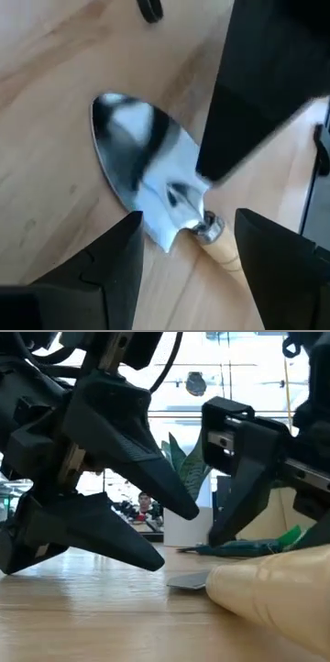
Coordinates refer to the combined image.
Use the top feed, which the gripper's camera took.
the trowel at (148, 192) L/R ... Left
